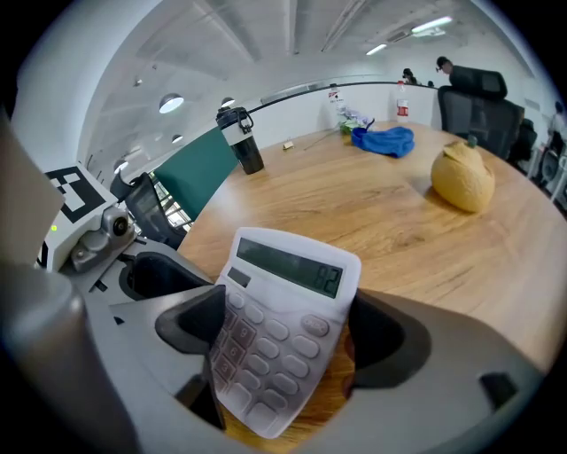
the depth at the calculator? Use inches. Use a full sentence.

In camera coordinates, the calculator has a depth of 3.6 inches.

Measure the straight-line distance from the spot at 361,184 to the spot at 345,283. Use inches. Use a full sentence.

distance from the spot at 361,184 to the spot at 345,283 is roughly 7.0 inches

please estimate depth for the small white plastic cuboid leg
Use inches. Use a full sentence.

I don't see any small white plastic cuboid leg in this image.

